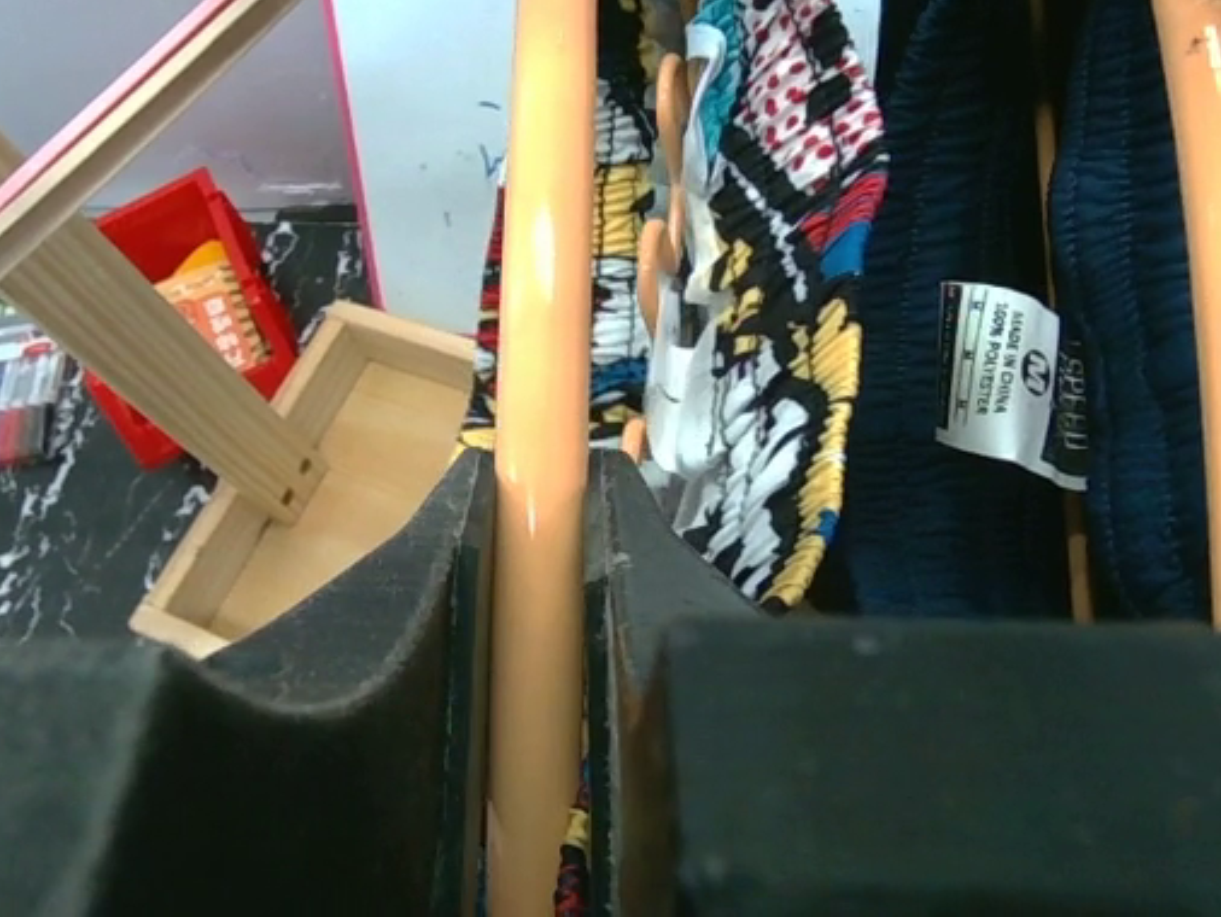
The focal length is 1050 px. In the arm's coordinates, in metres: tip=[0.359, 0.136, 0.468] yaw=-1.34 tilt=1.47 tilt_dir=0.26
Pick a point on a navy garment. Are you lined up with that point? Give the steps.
Navy garment: at (949, 529)
Where the gripper would land, going straight down: (545, 472)
Gap right in the picture ≈ 0.068 m
Gap up in the picture ≈ 0.024 m, after correcting for the viewing angle (in raw pixels, the point is below the landing spot)
Picture right, in the arm's axes = (cos(yaw), sin(yaw)) = (cos(-1.34), sin(-1.34)) = (0.229, -0.973)
Picture up, in the arm's axes = (-sin(yaw), cos(yaw)) = (0.973, 0.229)
Move = gap right · picture right + gap up · picture up = 0.068 · (0.229, -0.973) + 0.024 · (0.973, 0.229) = (0.039, -0.061) m
Goal = tip + move = (0.359, 0.136) + (0.039, -0.061) = (0.398, 0.075) m
Length of the move = √(0.039² + (-0.061)²) = 0.072 m
Lined up (within 0.02 m)? 0.072 ≥ 0.02, so no
